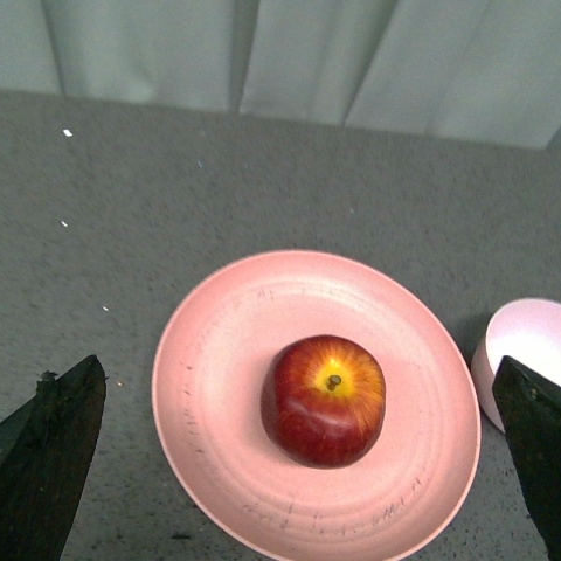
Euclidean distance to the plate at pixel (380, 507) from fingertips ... 25 cm
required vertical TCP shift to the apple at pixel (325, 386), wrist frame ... down: 12 cm
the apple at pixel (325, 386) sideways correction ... right: 3 cm
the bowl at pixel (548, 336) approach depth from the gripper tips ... 24 cm
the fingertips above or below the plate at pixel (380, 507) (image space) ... above
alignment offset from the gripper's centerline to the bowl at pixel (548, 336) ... right: 24 cm / down: 16 cm
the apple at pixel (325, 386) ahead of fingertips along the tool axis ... 13 cm
